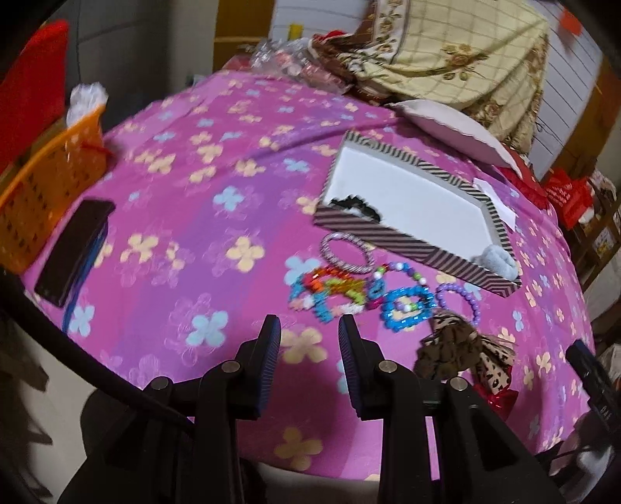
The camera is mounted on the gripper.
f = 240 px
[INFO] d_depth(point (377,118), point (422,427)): 53.9 cm
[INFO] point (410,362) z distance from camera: 21.0 cm
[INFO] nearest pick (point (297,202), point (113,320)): Point (113,320)
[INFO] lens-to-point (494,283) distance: 26.9 cm
